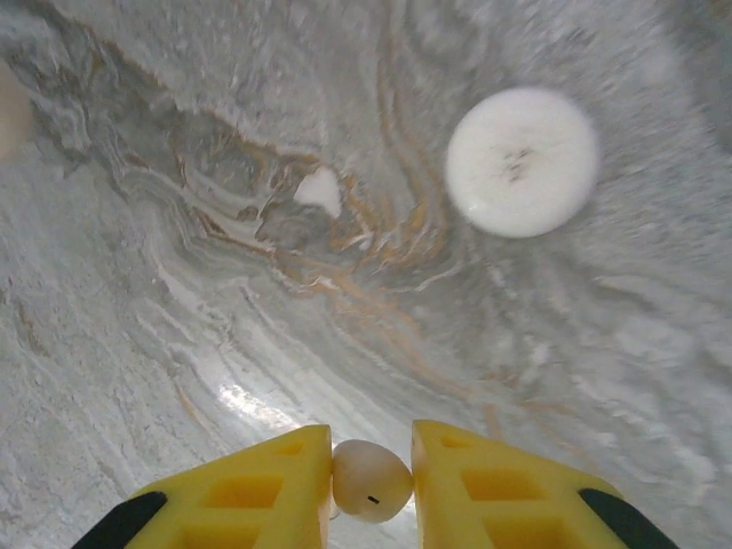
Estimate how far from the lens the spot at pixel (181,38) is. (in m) 0.201
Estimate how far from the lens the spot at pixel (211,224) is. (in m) 0.197
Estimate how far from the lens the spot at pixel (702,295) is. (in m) 0.147
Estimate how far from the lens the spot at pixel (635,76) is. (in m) 0.152
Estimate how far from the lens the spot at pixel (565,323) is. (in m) 0.158
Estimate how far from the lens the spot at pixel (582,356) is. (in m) 0.156
